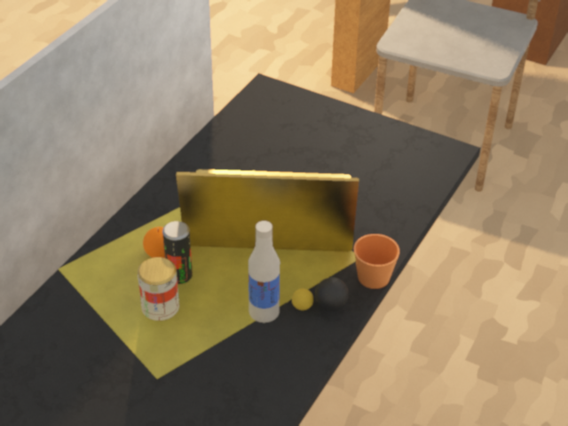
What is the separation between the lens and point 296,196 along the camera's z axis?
2.029 m

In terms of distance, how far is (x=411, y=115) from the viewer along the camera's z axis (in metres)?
3.771

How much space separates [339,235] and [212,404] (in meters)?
0.464

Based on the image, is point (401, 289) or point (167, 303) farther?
point (401, 289)

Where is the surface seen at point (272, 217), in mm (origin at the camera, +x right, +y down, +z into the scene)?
(-24, 10, 2083)

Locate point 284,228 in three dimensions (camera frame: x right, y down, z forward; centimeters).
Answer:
(0.1, 3.2, 210.8)

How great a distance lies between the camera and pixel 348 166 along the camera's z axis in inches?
93.35

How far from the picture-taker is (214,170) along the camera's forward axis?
2334 mm

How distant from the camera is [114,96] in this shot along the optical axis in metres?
2.362

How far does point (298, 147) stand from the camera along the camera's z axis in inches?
95.26

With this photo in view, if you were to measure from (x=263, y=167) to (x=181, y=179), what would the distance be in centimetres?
39.5

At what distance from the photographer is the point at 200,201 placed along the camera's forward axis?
2.051m

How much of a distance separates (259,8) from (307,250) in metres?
2.351

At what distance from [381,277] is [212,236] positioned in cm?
36.4

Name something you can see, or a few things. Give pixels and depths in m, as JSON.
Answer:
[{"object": "ball", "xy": [302, 299], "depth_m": 2.010}, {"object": "cup", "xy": [375, 256], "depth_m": 2.114}]

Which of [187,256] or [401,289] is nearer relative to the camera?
[187,256]

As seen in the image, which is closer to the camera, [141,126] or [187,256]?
[187,256]

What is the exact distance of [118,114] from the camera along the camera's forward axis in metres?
2.402
